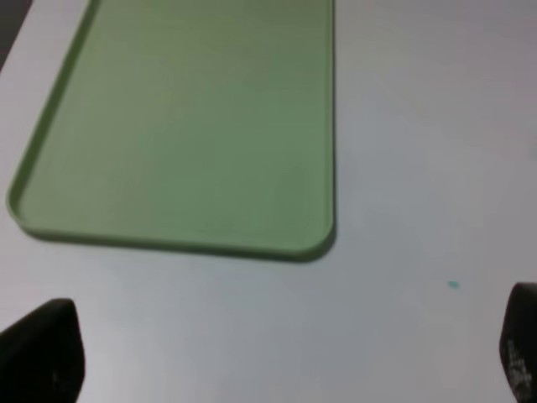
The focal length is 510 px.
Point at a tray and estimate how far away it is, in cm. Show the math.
Location: (192, 126)
Endpoints: (35, 130), (333, 130)
Size in the image = 333 - 35 = 298 px
Actual size: about 26.2 cm
Depth = focal length * actual size / size in the image = 510 * 26.2 / 298 = 44.8 cm
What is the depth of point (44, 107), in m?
0.46
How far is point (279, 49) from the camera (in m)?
0.53
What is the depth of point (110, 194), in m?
0.41
